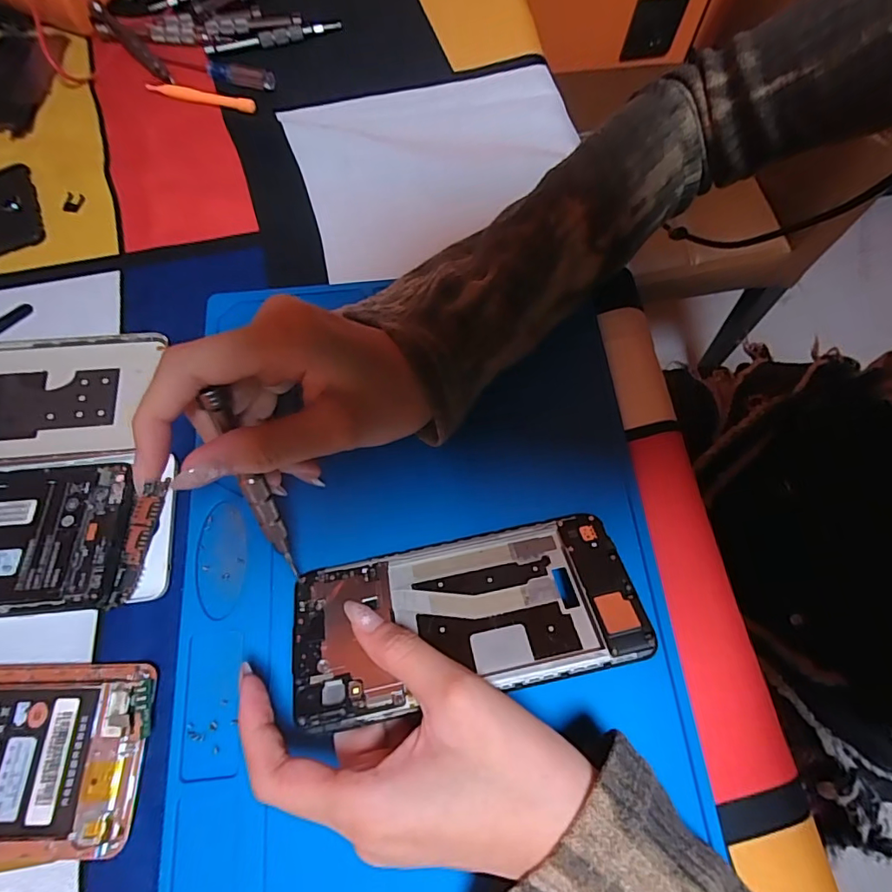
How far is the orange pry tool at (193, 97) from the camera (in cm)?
36.4
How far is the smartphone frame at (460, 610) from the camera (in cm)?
22.5
